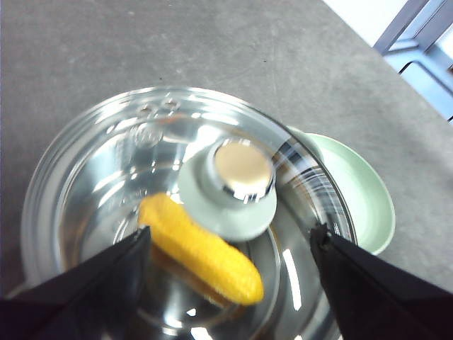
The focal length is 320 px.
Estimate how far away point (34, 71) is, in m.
0.43
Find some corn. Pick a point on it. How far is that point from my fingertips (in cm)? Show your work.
Where the fingertips would meet: at (231, 235), depth ~ 13.3 cm
Corn: at (197, 248), depth ~ 27.5 cm
Ahead = object depth - fingertip depth = 27.5 - 13.3 = 14.2 cm
Right of the fingertips ~ -3.0 cm
Down from the fingertips ~ 4.0 cm
Distance = sqrt(ahead**2 + right**2 + down**2) = sqrt(14.2**2 + (-3.0)**2 + 4.0**2) = 15.1 cm
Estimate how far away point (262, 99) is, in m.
0.56
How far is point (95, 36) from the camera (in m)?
0.51
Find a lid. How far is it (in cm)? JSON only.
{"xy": [124, 151], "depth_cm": 28.2}
